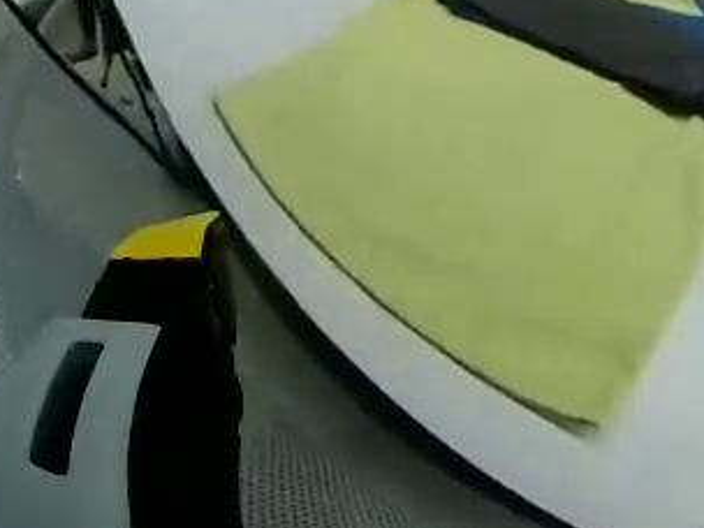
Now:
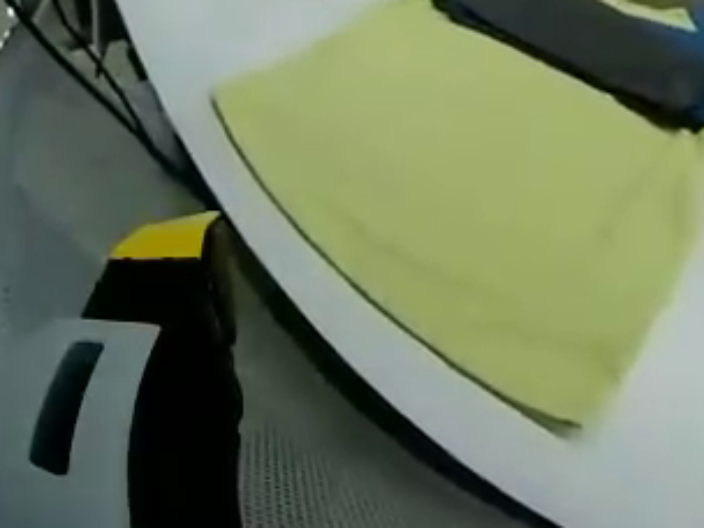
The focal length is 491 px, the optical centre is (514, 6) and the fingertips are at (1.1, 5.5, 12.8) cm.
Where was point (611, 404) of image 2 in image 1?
[628, 402]
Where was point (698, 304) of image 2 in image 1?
out of view
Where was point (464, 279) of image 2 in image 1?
[471, 274]
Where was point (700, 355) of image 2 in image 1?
out of view
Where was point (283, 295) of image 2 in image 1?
[285, 293]
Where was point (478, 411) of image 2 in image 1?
[488, 410]
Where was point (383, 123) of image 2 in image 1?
[387, 119]
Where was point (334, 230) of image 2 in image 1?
[338, 228]
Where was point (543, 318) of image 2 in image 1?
[554, 313]
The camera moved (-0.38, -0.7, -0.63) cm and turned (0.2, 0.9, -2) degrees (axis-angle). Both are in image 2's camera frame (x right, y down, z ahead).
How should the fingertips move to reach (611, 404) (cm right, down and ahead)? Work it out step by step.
In image 1: (628, 402)
Lens distortion: too large to triangulate
Depth by eye ≈ 18.3 cm
Right of the camera ≈ 4.9 cm
Down from the camera ≈ 20.1 cm
Offset = (right, down, depth) − fingertips = (4.9, 20.1, 18.3) − (1.1, 5.5, 12.8) = (3.8, 14.6, 5.5) cm
Between the fingers? no
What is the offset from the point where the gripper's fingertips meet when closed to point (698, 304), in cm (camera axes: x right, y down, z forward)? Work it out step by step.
In image 1: out of view, so can't triangulate
Depth by eye ≈ 23.1 cm
Right of the camera ≈ 10.6 cm
Down from the camera ≈ 17.2 cm
Offset = (right, down, depth) − fingertips = (10.6, 17.2, 23.1) − (1.1, 5.5, 12.8) = (9.5, 11.7, 10.3) cm
Between the fingers? no
